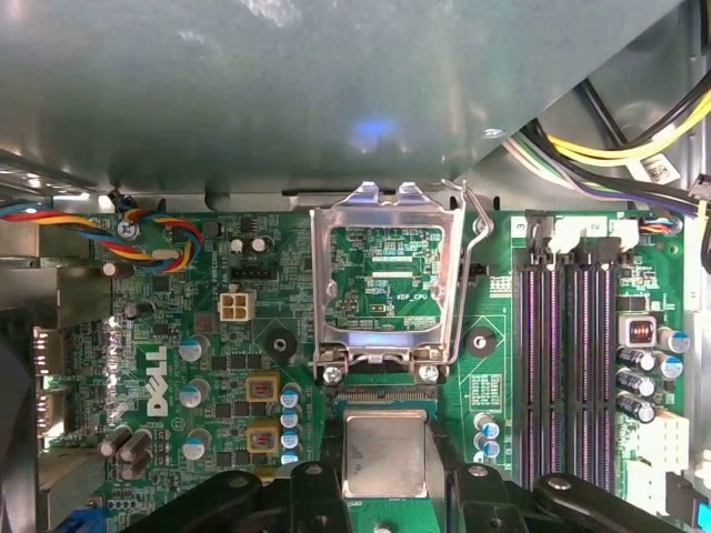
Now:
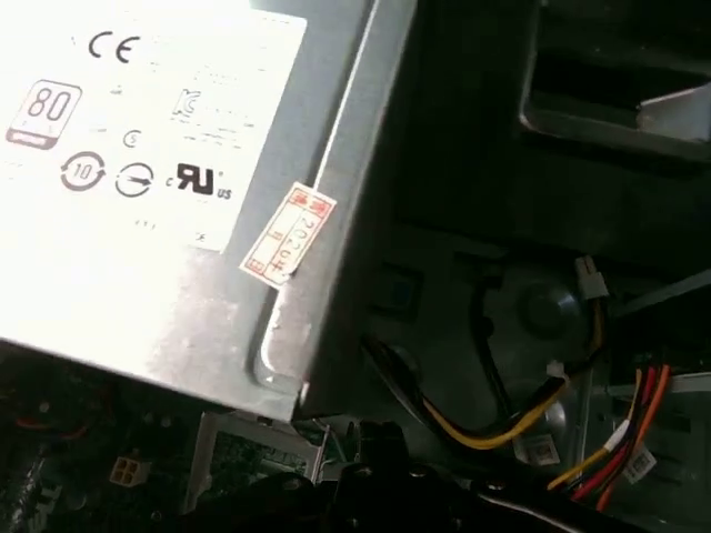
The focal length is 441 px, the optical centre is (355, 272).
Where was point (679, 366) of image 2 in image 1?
out of view
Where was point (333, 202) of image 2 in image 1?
out of view
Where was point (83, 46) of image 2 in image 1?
out of view
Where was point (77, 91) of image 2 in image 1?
out of view
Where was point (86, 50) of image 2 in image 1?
out of view
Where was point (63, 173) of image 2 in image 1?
out of view
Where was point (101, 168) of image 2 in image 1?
out of view
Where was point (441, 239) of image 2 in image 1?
out of view
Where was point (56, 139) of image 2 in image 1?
out of view
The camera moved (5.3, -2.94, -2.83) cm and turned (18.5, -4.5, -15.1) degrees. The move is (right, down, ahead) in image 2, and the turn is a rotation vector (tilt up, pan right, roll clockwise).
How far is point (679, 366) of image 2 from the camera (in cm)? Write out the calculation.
In image 1: out of view, so can't triangulate
Depth ~ 14.7 cm
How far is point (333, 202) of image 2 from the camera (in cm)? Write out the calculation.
In image 1: out of view, so can't triangulate
Depth ~ 6.3 cm
